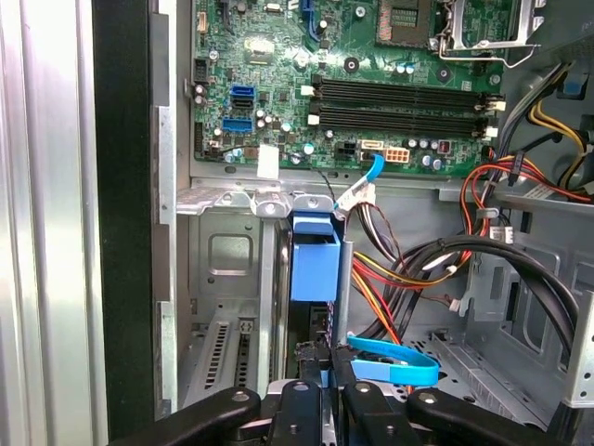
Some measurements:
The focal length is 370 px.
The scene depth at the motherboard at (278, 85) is 29 cm.
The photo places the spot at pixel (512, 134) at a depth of 30 cm.
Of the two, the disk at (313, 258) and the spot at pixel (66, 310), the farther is the spot at pixel (66, 310).
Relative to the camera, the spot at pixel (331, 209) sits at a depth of 16 cm.
